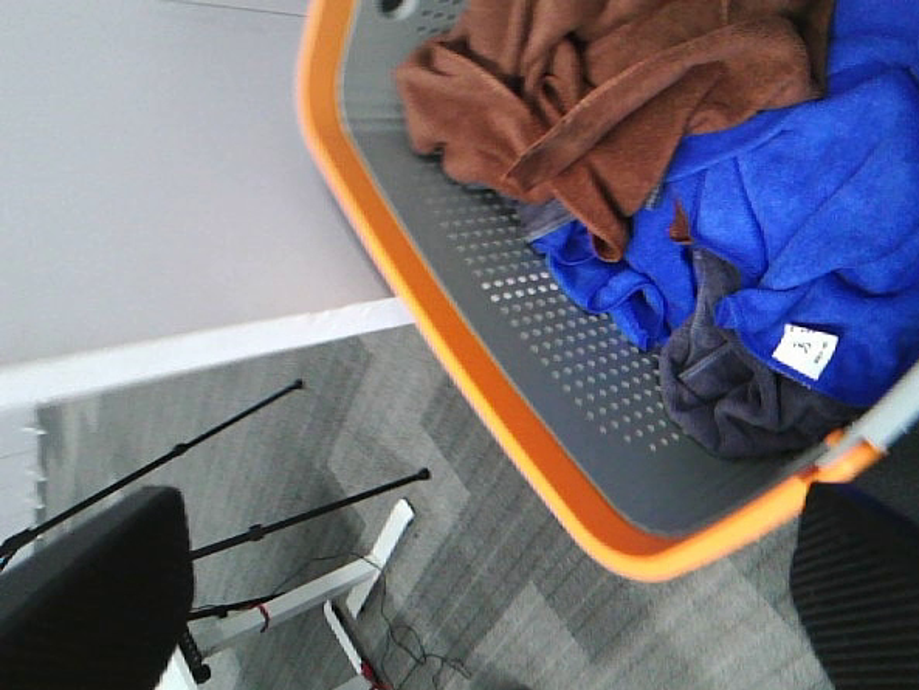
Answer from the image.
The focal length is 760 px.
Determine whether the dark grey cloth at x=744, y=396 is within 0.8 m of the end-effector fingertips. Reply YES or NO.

YES.

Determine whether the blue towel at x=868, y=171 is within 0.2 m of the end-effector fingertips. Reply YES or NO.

NO.

